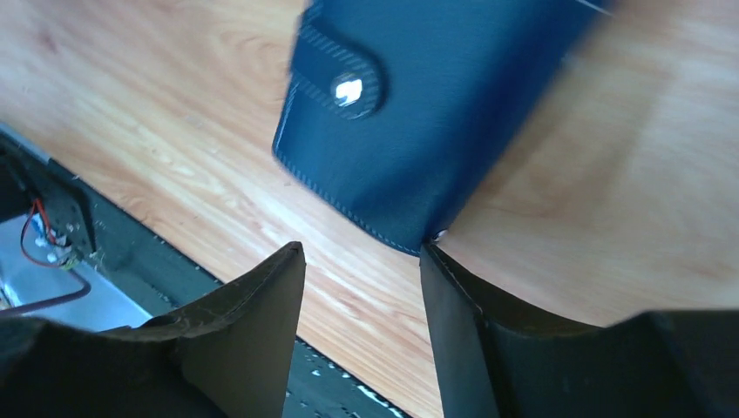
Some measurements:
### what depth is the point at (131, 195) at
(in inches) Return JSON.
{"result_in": 11.0}

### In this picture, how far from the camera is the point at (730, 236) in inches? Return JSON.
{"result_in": 4.1}

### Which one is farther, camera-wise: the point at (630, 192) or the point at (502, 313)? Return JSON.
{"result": "point at (630, 192)"}

